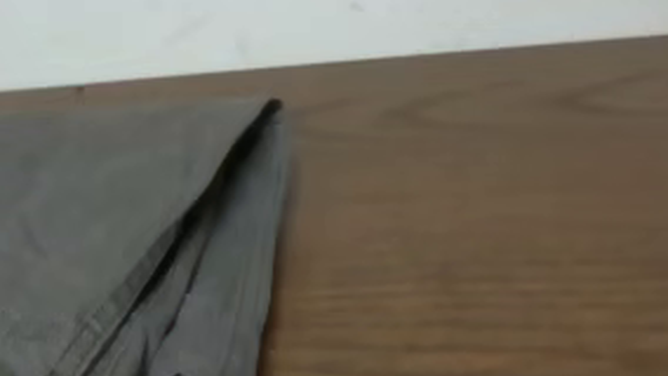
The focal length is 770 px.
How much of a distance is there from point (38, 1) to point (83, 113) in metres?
0.196

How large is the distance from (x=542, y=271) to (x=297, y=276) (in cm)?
12.0

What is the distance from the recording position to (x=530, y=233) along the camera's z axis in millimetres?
394

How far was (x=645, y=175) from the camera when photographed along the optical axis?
1.412 ft

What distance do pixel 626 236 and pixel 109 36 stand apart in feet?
1.294

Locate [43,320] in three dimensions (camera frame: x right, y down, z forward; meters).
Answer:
(-0.107, 0.049, 0.283)

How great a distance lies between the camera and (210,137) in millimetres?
371

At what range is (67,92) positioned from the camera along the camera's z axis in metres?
0.587

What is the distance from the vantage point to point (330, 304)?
36.1 cm

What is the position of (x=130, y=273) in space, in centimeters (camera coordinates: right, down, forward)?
(-7.9, 3.4, 30.1)

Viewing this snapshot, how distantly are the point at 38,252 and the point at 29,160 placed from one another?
0.077 metres

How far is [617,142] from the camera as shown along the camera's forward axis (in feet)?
1.520

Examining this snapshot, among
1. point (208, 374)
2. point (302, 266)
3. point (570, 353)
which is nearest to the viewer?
point (208, 374)

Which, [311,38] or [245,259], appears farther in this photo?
[311,38]

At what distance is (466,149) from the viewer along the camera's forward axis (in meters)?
0.473

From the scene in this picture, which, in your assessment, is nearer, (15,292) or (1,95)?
(15,292)

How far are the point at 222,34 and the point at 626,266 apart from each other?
1.134ft

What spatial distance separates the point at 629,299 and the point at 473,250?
0.259ft

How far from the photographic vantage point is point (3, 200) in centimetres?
34.8

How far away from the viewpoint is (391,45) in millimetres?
588

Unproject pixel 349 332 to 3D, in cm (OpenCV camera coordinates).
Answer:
(0.7, 6.5, 34.4)

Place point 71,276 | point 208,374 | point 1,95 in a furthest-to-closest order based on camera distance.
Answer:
point 1,95 > point 71,276 > point 208,374

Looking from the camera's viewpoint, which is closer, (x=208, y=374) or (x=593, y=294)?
(x=208, y=374)
